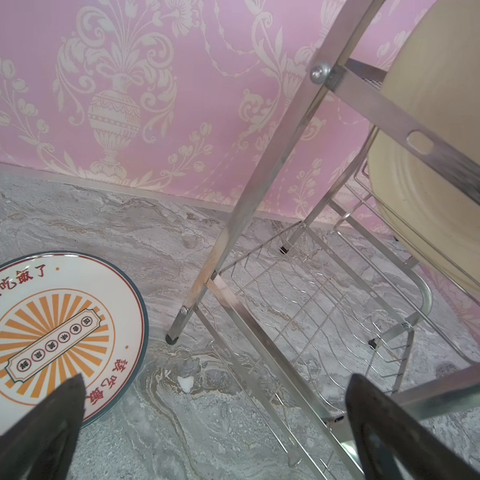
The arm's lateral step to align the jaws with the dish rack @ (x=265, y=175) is 3.4 cm to the right.
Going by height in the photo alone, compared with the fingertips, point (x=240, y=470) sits lower.
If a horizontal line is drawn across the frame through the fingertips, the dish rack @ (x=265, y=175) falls above it.
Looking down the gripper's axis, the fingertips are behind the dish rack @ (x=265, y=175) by 12.2 cm.
